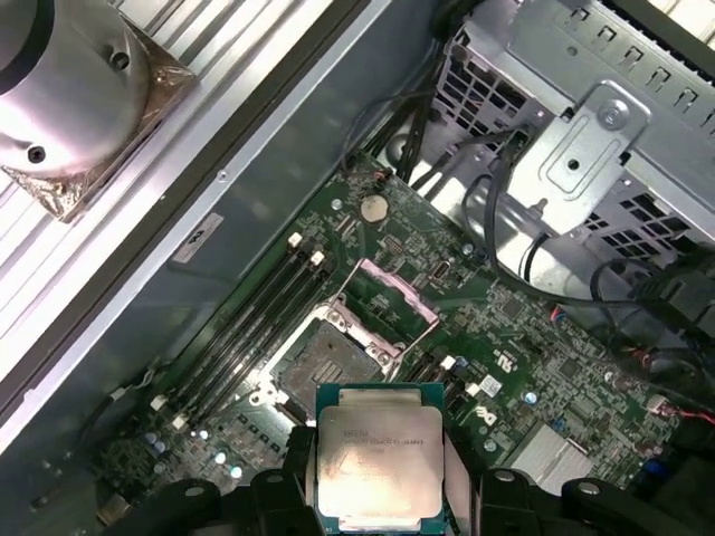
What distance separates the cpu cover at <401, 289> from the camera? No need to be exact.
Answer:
I'd say 31 centimeters.
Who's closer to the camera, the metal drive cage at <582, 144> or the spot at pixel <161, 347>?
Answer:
The metal drive cage at <582, 144>, by the look of it.
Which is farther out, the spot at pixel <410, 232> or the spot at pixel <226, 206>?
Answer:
The farther one is the spot at pixel <410, 232>.
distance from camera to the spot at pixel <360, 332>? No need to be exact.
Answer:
Around 31 centimeters.
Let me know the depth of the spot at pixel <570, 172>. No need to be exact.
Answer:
Estimated at 24 centimeters.
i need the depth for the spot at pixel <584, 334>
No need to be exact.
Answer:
32 centimeters.
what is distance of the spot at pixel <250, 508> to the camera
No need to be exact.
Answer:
It's roughly 10 centimeters from the lens.
